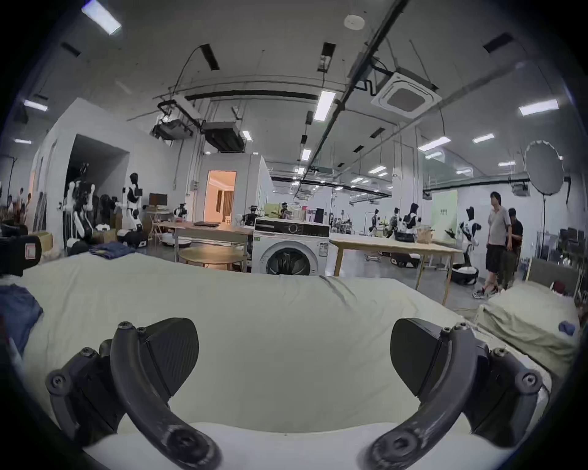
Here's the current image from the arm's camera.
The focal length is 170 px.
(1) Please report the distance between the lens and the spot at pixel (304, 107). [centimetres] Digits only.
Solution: 549.9
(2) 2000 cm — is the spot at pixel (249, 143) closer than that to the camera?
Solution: yes
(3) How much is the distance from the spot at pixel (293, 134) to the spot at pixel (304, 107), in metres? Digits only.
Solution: 2.333
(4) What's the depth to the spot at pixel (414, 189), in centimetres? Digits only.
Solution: 543.6
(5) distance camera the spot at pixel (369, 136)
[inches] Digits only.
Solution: 272.7
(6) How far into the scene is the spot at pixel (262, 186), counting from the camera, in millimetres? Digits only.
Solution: 6972
